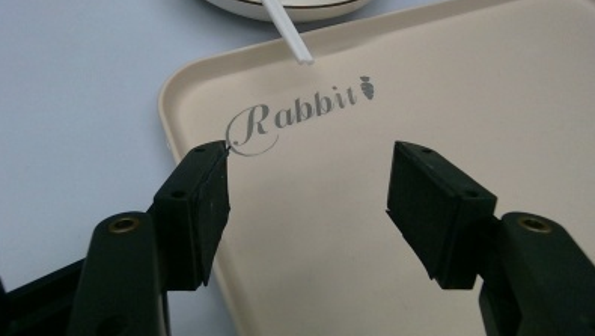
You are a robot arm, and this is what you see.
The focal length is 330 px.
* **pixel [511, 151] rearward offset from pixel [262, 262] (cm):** 4.8
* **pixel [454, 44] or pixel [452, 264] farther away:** pixel [454, 44]
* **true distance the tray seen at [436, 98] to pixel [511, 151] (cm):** 5.4
